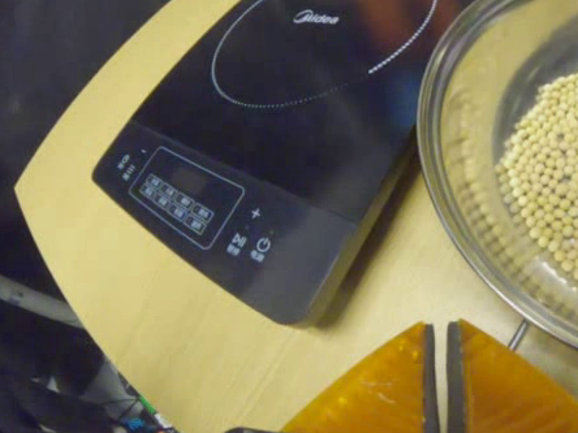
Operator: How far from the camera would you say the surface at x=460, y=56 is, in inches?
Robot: 8.0 inches
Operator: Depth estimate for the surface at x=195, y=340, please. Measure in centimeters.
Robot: 27.7 centimeters
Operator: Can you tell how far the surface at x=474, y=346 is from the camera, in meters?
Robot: 0.117 meters
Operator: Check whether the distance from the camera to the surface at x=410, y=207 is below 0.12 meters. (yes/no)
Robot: No
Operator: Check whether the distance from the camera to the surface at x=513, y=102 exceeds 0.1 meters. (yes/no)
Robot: Yes
